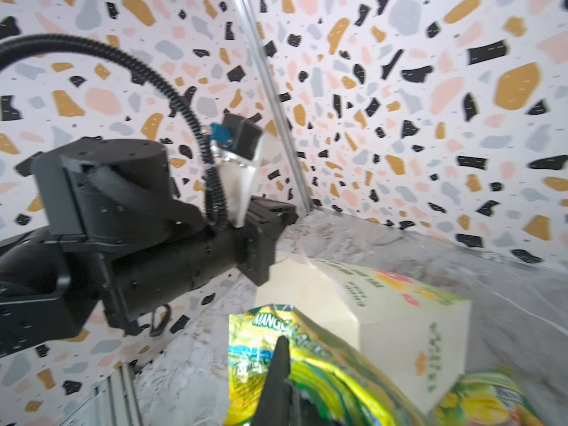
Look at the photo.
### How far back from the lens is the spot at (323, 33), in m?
~0.549 m

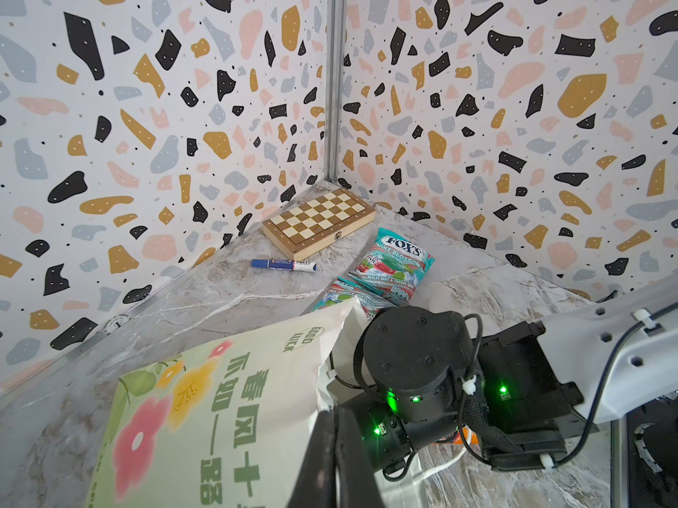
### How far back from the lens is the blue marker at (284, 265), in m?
~0.566 m

